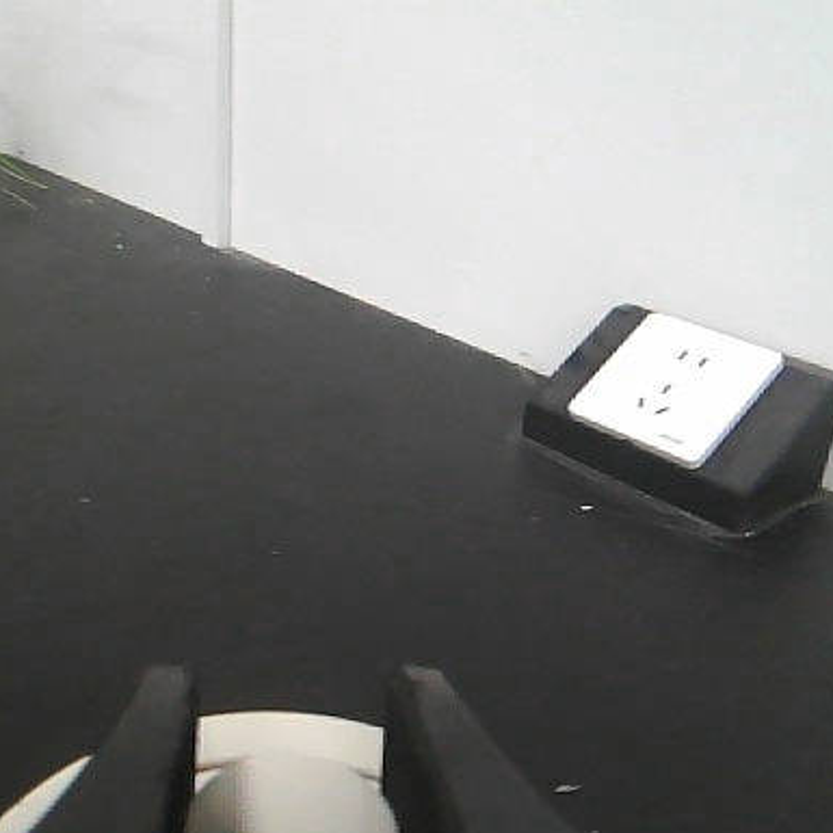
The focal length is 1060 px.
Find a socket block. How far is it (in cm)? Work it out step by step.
Position in the image: (758, 427)
Endpoints: (556, 370), (822, 467)
Apparent size = sqrt((822 - 556)^2 + (467 - 370)^2) = 283 px
Physical size ≈ 15.4 cm
Depth = focal length * physical size / apparent size = 1060 * 15.4 / 283 = 57.7 cm
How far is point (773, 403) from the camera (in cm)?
57.3
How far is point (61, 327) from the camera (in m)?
0.789
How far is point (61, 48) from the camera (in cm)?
110.9
